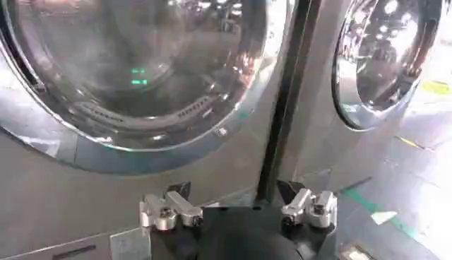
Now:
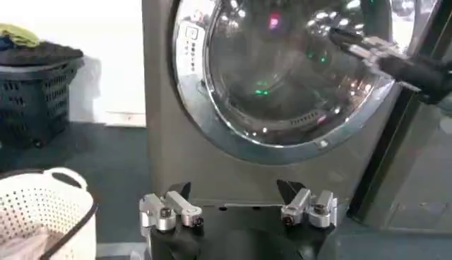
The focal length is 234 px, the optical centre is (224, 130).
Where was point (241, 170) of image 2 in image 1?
[129, 186]
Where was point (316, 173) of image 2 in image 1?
[220, 166]
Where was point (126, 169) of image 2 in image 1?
out of view
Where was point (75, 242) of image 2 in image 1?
out of view
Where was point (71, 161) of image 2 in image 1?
out of view
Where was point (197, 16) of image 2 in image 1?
out of view
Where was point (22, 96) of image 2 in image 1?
out of view
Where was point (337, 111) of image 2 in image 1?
[229, 93]
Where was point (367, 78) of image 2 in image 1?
[252, 54]
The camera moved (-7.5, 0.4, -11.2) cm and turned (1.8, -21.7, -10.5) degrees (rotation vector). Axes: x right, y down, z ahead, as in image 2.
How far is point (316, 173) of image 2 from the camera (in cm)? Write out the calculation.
Match in image 1: (220, 166)
Lens distortion: small
With the camera's turn undone = (220, 166) rotated by (-1.8, 21.7, 10.5) degrees = (304, 183)
Shift in x = 304 - 316 = -12 px
Pixels from centre = 304 - 224 = 80 px
Depth = (focal length * move right - pixels from centre * move ahead) / shift = (234 * (-7.5) - 80 * (-11.2)) / (-12) = (-1755 - (-896)) / (-12) = -859 / (-12) = 71.6 cm
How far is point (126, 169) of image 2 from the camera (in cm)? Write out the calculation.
Match in image 1: out of view, so can't triangulate
Depth ~ 97.4 cm
